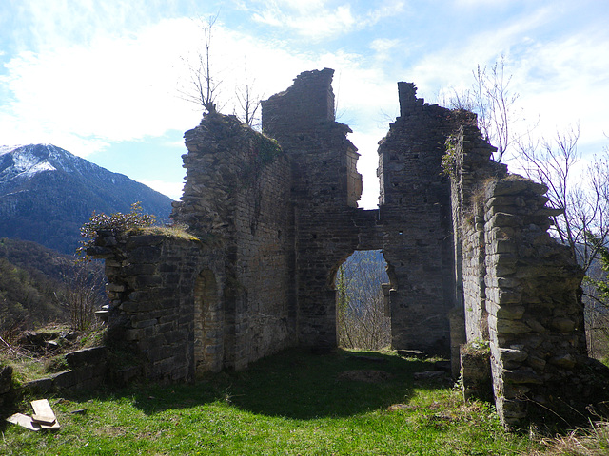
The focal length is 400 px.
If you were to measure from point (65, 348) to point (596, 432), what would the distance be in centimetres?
784

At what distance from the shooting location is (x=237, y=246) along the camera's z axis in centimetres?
1034

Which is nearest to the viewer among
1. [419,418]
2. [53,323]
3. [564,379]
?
[564,379]

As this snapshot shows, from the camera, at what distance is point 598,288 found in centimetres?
1192

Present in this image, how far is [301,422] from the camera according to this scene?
6.14 metres

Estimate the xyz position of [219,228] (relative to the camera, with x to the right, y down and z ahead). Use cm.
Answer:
(-215, 1, 1006)

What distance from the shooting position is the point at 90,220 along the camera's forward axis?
7984 mm

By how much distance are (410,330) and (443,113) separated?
738 centimetres

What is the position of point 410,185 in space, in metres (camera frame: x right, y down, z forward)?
(3.59, -1.43, 13.52)

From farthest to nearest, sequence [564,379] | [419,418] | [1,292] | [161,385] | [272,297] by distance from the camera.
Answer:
[1,292], [272,297], [161,385], [419,418], [564,379]

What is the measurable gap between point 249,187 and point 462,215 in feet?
18.5

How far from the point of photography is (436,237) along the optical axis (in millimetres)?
13109

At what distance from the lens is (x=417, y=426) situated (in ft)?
18.5

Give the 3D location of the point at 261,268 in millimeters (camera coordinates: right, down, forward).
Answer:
(-1281, 1197, 11820)

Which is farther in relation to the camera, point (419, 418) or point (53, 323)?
point (53, 323)

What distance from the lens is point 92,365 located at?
20.8ft

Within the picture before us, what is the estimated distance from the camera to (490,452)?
14.5 feet

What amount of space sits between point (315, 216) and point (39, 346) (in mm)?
8934

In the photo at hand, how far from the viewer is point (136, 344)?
7043 mm

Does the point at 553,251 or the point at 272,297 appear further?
the point at 272,297

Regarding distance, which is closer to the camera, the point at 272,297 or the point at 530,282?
the point at 530,282

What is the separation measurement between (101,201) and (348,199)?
4756cm

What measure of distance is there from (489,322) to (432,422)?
1.68 metres
